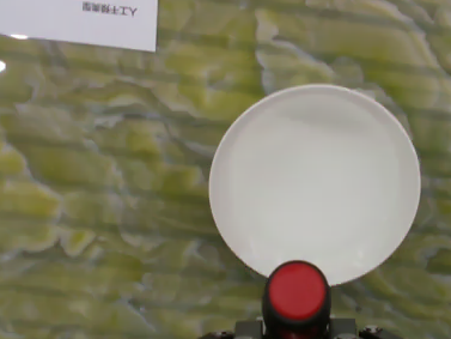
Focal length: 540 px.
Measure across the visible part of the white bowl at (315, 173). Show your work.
Real span ≈ 18.2 cm
Edge pixels: (210, 169), (419, 196)
Span in pixels = √((419 − 210)² + (196 − 169)²) = 211 px
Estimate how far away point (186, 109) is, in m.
0.528
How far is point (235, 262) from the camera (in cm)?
56.6
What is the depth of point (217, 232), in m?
0.558
